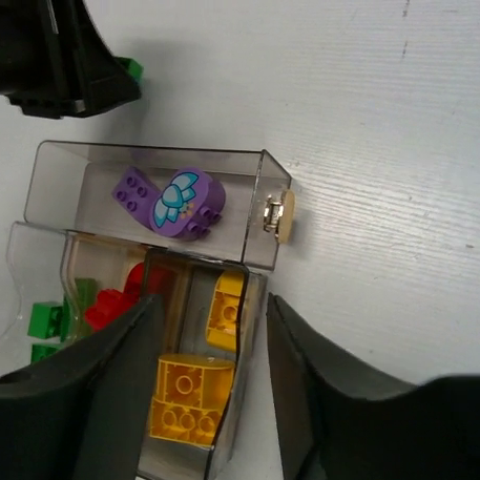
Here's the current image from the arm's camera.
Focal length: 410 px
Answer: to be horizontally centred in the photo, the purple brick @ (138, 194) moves right.
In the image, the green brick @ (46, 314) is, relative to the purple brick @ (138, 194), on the left.
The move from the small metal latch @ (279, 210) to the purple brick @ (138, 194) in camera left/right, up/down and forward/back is 11.8 cm to the left, 2.3 cm up and 7.6 cm forward.
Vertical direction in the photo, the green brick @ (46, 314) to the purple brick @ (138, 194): up.
